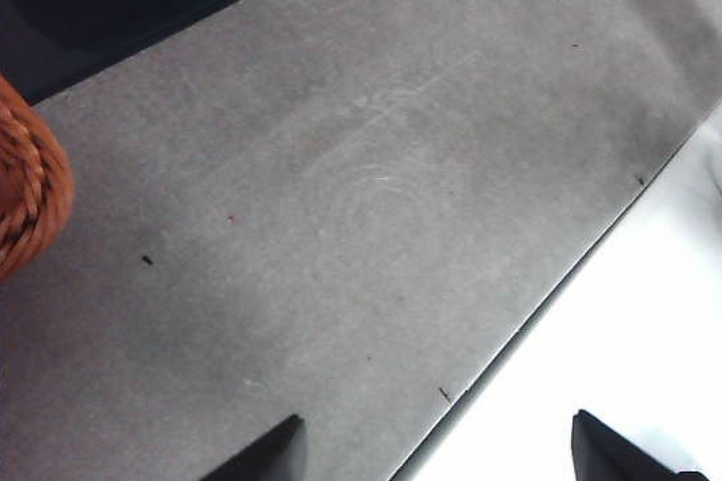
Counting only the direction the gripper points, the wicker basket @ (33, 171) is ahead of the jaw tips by 10.9 cm.
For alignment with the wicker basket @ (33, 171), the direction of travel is left.
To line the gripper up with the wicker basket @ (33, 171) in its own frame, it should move 14.2 cm left and 3.2 cm up.
